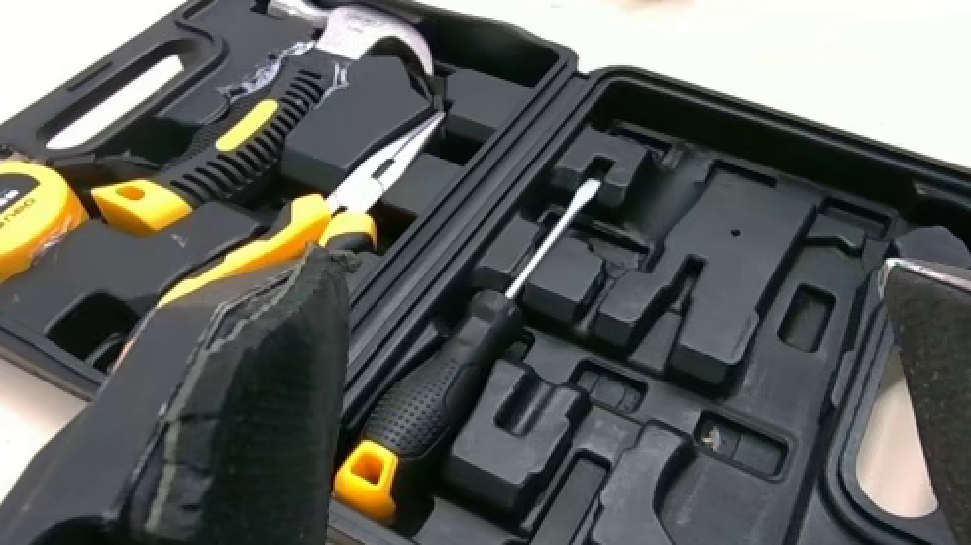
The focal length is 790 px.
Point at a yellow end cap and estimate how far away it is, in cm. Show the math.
Pixel: (365, 476)
Edge pixels: (364, 513), (367, 442)
Span in pixels = √((367 - 364)² + (513 - 442)²) = 71 px
Real span ≈ 2.0 cm
Distance = focal length × real span / span in pixels = 790 × 2.0 / 71 = 22.3 cm
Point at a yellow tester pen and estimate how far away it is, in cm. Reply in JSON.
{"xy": [4, 211], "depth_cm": 27.8}
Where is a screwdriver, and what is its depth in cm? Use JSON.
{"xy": [423, 409], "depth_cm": 23.6}
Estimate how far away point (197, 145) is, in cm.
30.8
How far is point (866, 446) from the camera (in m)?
0.25
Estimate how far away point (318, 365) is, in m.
0.08
